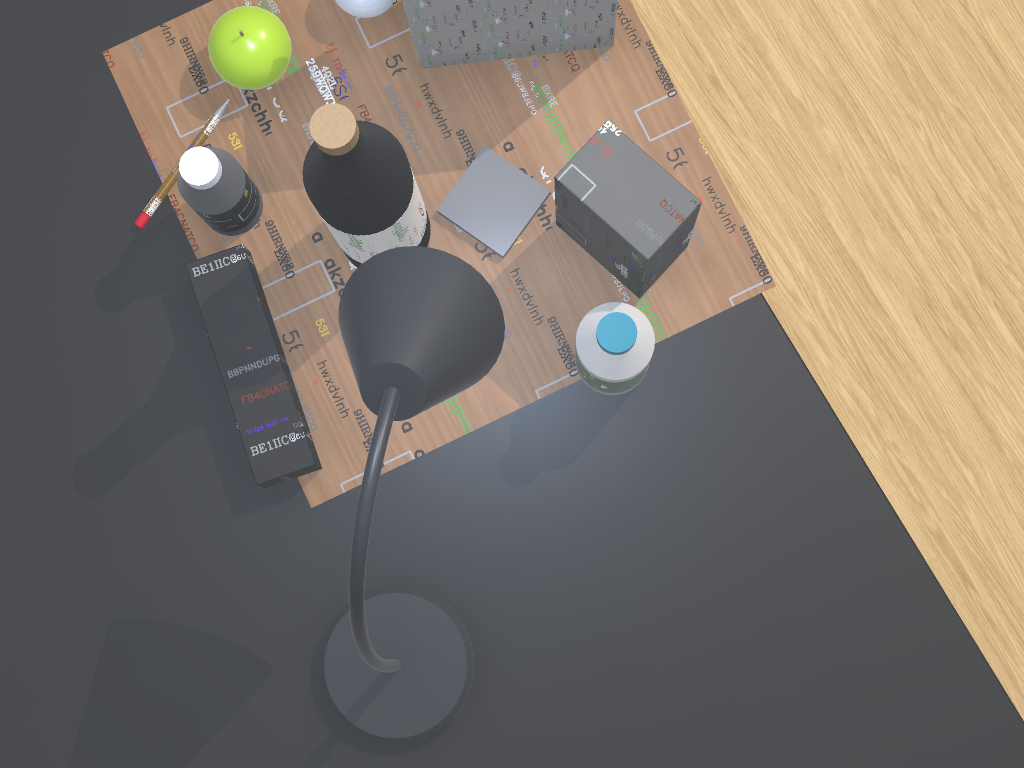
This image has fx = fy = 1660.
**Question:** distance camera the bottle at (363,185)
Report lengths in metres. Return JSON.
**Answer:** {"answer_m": 1.14}

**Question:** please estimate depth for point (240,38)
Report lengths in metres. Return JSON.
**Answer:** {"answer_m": 1.33}

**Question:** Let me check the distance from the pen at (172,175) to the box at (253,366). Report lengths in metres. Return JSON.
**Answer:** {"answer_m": 0.18}

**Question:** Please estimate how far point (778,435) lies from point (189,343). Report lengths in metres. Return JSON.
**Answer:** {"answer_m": 0.48}

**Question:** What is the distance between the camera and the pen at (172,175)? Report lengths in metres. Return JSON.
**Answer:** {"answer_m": 1.37}

